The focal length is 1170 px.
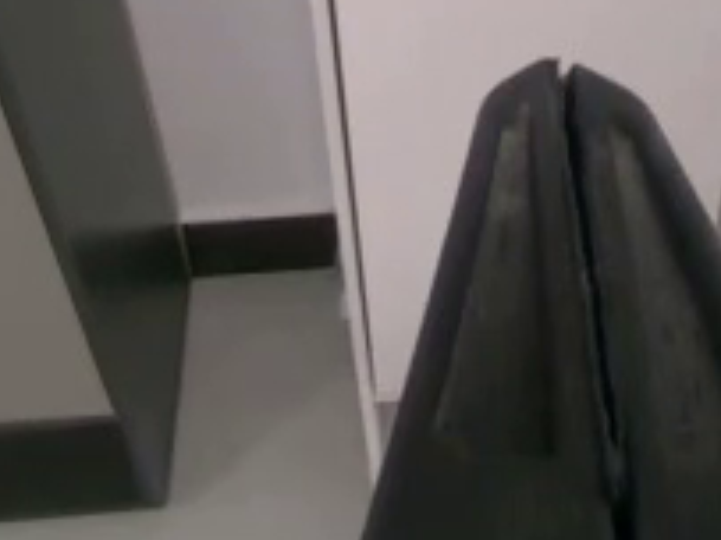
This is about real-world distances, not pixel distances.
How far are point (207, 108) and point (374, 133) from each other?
38.3 cm

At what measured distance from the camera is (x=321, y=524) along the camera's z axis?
1.027m

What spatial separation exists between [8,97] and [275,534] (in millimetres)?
476

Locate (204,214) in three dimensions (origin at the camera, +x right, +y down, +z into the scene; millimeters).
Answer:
(-153, -57, 1177)

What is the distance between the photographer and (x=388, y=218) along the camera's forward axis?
2.579 feet

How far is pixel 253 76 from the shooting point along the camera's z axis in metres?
1.048

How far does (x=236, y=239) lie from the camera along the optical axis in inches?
46.76

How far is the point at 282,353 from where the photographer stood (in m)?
1.130

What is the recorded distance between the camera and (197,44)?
1.022 metres

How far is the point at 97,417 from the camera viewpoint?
3.079 ft

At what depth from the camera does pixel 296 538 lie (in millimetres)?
1020

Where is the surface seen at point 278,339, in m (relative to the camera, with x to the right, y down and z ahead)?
(-0.076, 0.064, 1.137)

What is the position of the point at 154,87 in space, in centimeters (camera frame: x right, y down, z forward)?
(-18.4, -16.6, 105.4)

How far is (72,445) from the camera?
38.63 inches
